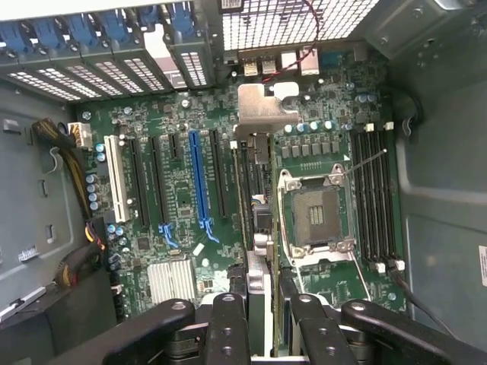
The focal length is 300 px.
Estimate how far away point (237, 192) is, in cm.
30.3
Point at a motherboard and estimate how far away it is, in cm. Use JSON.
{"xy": [183, 193], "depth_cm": 30.7}
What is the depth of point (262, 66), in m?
0.288
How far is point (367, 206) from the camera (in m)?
0.314
